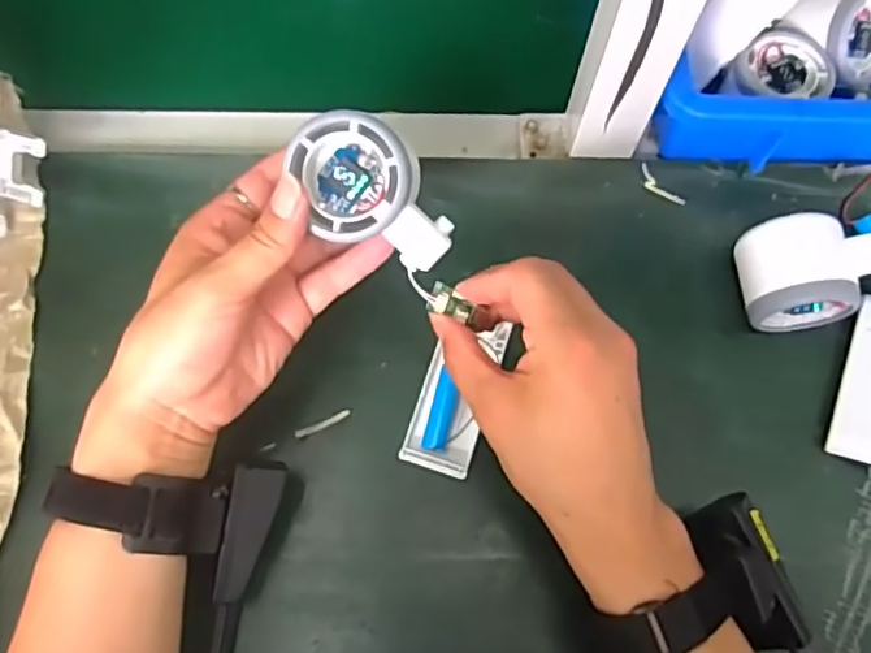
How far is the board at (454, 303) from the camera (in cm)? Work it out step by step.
Edges: (429, 294), (475, 311)
Real size ≈ 2.5 cm
Size in the image = √((475 − 429)² + (311 − 294)²) = 49 px
Focal length ≈ 730 px
Distance = focal length × real size / size in the image = 730 × 2.5 / 49 = 37.2 cm
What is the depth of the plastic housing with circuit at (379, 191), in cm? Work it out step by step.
Edges: (327, 112), (413, 272)
Real size ≈ 8.3 cm
Size in the image = √((413 − 327)² + (272 − 112)²) = 182 px
Distance = focal length × real size / size in the image = 730 × 8.3 / 182 = 33.3 cm
